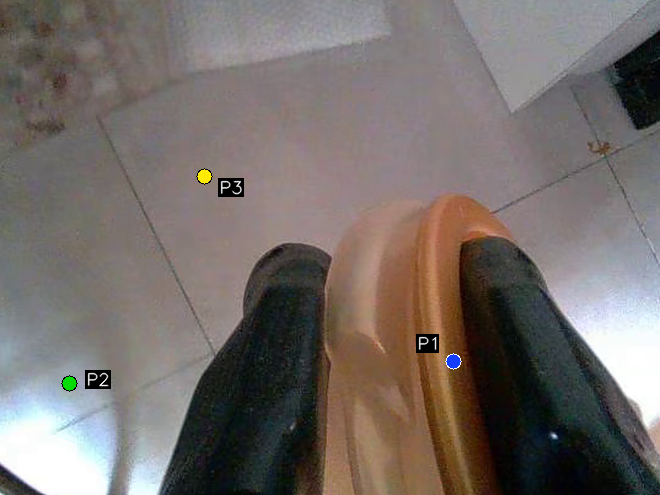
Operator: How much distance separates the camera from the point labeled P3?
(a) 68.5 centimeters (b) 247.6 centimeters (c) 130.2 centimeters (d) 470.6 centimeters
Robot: a
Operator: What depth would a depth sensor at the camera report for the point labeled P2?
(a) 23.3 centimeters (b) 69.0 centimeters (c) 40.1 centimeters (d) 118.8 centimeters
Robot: b
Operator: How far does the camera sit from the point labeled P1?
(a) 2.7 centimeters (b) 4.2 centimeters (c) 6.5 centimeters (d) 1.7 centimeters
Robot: c
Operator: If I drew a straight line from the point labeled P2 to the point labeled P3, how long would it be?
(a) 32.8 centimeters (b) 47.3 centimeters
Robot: a
